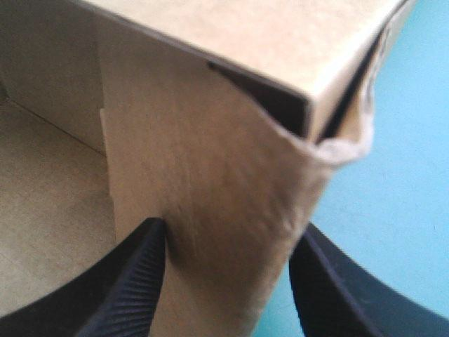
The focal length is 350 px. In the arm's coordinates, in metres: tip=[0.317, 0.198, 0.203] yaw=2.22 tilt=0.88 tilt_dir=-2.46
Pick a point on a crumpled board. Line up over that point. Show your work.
Crumpled board: at (224, 210)
Going straight down, the gripper lands at: (227, 243)
Error right in the picture ≈ 0.000 m
Error up in the picture ≈ 0.000 m
Picture right, in the arm's axes = (cos(yaw), sin(yaw)) = (cos(2.22), sin(2.22)) = (-0.605, 0.797)
Picture up, in the arm's axes = (-sin(yaw), cos(yaw)) = (-0.797, -0.605)
Move = error right × picture right + error up × picture up = 0.000 × (-0.605, 0.797) + 0.000 × (-0.797, -0.605) = (0.000, 0.000) m
Goal = tip + move = (0.317, 0.198) + (0.000, 0.000) = (0.317, 0.198) m
Length of the move = √(0.000² + 0.000²) = 0.000 m
Lined up to begin with (within 0.02 m)? 0.000 < 0.02, so yes
